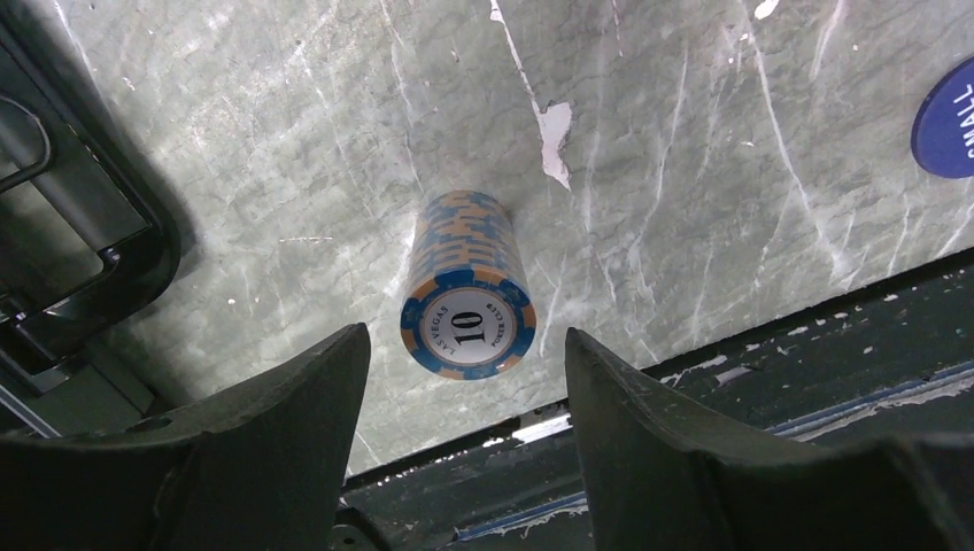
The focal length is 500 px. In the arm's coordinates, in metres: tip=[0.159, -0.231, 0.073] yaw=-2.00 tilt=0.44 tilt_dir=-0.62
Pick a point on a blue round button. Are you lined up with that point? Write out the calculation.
Blue round button: pixel (942, 140)
Going straight down, the gripper lands at: (465, 336)
Offset right in the picture ≈ 0.188 m
Offset up in the picture ≈ 0.049 m
Picture right, in the arm's axes = (cos(yaw), sin(yaw)) = (cos(-2.00), sin(-2.00)) = (-0.416, -0.909)
Picture up, in the arm's axes = (-sin(yaw), cos(yaw)) = (0.909, -0.416)
Move = offset right × picture right + offset up × picture up = 0.188 × (-0.416, -0.909) + 0.049 × (0.909, -0.416) = (-0.034, -0.191) m
Target = tip + move = (0.159, -0.231) + (-0.034, -0.191) = (0.125, -0.422) m
Distance to move = √((-0.034)² + (-0.191)²) = 0.194 m
Lined up (within 0.02 m)? 0.194 ≥ 0.02, so no
